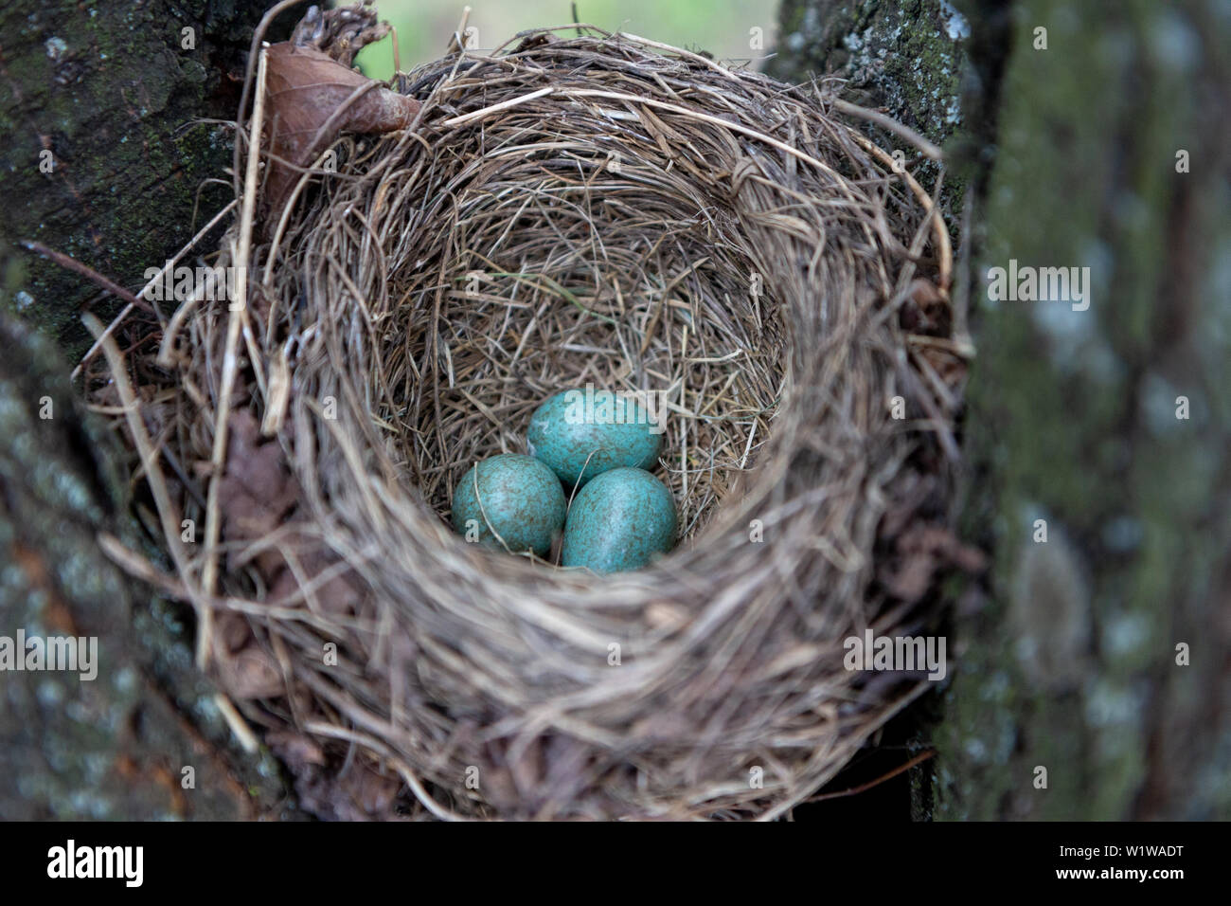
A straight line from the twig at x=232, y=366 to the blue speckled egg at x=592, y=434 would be 88mm long.
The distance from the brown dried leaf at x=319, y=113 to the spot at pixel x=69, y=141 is 46mm.
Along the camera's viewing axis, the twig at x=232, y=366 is 189mm out.
